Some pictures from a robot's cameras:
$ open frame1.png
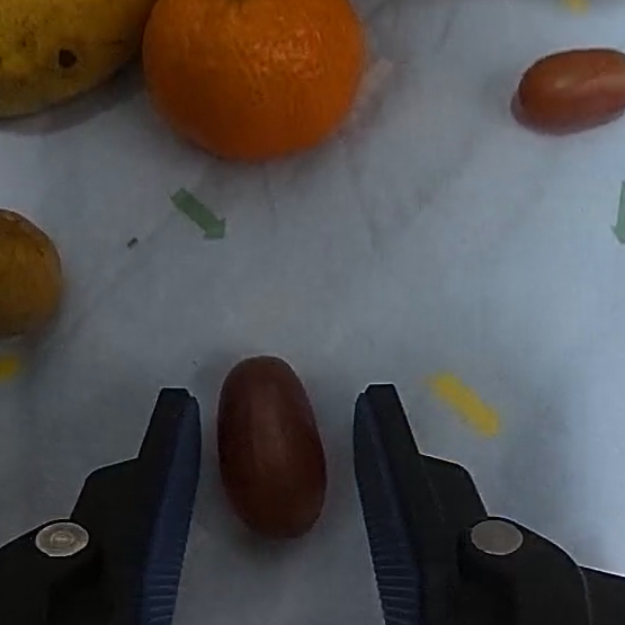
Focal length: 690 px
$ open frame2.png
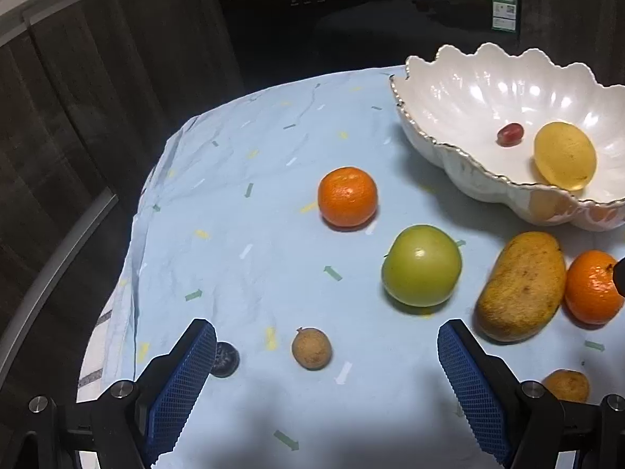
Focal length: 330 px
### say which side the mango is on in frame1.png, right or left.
left

